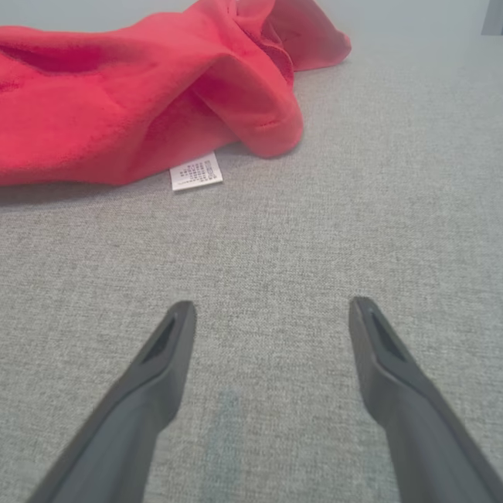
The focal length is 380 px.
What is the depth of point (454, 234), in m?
0.165
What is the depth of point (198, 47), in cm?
16.5
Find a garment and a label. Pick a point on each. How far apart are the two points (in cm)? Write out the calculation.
Garment: pixel (79, 107), depth ≈ 17.6 cm
Label: pixel (193, 175), depth ≈ 19.9 cm
Offset in the image plane ≈ 5.5 cm
Depth offset = 19.9 − 17.6 = 2.3 cm
Straight-line distance = √(offset in the image plane² + depth offset²) = √(5.5² + 2.3²) = 6.0 cm
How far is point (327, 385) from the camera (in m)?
0.131
